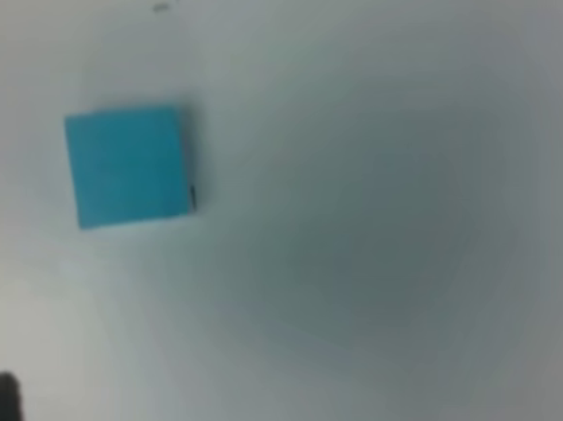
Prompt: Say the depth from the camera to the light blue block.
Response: about 30.5cm

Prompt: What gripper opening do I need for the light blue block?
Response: about 4.1cm

